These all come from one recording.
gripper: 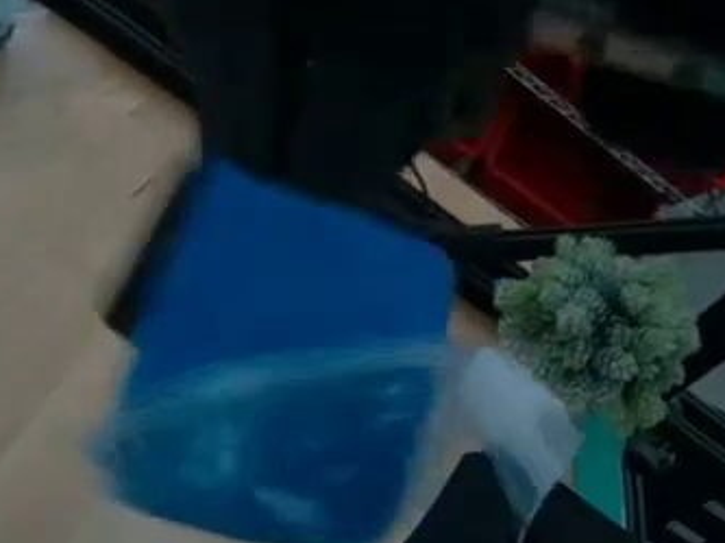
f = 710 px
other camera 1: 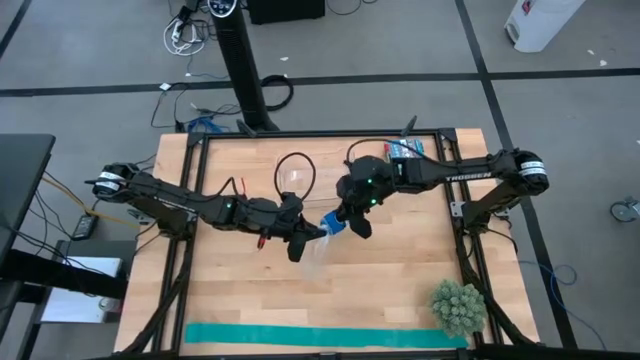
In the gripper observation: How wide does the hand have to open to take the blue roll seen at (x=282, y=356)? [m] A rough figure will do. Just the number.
0.05
